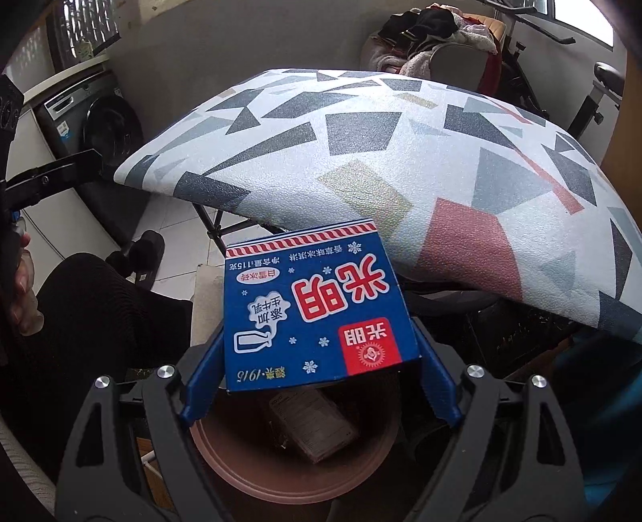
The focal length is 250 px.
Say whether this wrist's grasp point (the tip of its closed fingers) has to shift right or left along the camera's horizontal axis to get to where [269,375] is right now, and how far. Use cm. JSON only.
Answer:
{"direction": "left", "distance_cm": 2.2}

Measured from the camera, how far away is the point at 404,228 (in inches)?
6.71

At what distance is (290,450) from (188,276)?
0.680 meters

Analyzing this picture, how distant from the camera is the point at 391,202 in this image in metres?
0.185

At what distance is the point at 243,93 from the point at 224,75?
2.809 ft

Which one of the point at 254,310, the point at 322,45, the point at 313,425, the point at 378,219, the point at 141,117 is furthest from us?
the point at 141,117

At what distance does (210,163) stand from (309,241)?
0.214 metres

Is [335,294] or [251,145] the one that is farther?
[251,145]

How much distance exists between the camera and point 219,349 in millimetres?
92

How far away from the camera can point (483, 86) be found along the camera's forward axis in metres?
0.680

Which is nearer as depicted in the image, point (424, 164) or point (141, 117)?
point (424, 164)

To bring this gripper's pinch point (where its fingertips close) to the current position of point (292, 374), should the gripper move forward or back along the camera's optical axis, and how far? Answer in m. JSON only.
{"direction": "back", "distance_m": 0.041}

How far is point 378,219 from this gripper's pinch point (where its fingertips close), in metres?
0.091

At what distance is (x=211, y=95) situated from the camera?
1056 mm

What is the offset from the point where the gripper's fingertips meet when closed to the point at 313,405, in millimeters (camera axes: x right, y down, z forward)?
(-14, 207, 226)

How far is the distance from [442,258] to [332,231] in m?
0.084

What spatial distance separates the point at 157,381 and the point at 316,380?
60mm

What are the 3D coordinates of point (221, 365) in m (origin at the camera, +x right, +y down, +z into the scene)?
(-0.042, 0.046, 0.091)

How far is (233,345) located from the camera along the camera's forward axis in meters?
0.096

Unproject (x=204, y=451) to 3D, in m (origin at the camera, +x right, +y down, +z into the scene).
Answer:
(-0.133, 0.220, 0.192)

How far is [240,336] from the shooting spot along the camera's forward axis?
0.098 metres

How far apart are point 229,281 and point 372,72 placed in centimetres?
67.7

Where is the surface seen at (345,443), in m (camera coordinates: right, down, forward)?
(0.038, 0.296, 0.309)

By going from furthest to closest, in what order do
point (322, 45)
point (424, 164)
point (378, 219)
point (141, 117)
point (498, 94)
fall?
point (141, 117)
point (322, 45)
point (498, 94)
point (424, 164)
point (378, 219)

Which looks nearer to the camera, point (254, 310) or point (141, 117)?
point (254, 310)

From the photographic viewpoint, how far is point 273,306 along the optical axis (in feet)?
0.351

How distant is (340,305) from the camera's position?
0.349 feet
